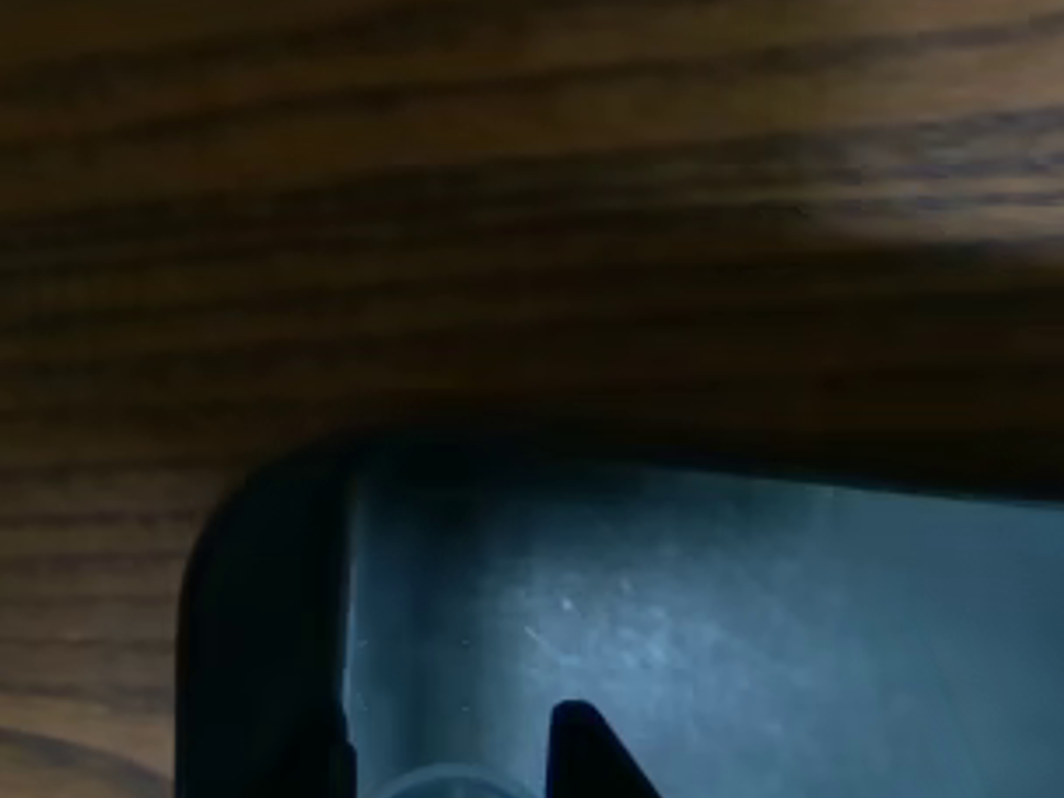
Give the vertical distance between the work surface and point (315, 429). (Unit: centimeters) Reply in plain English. It's 0.0 centimetres up.
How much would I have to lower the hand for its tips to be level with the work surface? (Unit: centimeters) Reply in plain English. The drop is 6.3 centimetres.
